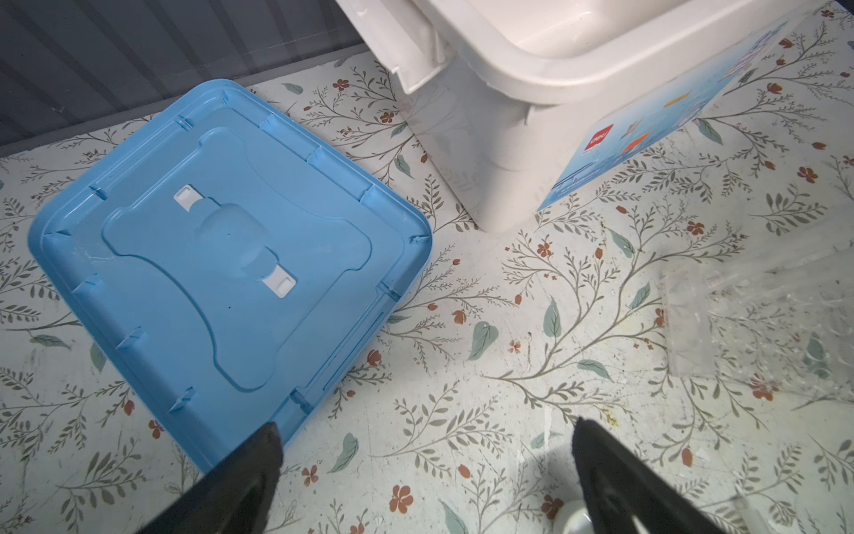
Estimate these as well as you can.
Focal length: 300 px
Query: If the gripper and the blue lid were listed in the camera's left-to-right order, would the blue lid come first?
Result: Yes.
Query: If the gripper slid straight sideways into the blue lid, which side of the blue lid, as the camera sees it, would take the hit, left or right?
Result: Right.
